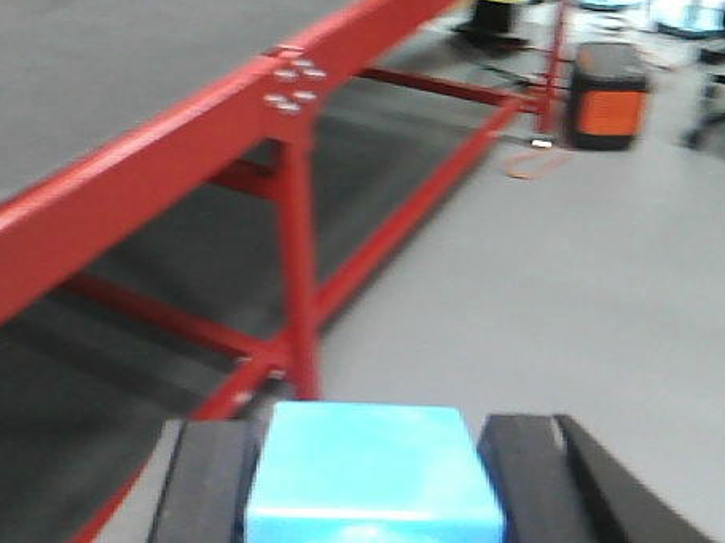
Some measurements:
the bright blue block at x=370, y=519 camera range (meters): 0.09
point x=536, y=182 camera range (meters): 2.31
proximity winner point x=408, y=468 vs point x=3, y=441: point x=408, y=468
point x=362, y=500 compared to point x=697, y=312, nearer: point x=362, y=500
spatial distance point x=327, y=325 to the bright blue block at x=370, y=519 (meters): 1.71
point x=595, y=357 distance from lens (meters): 1.71
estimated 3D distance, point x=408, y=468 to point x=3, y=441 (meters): 1.63
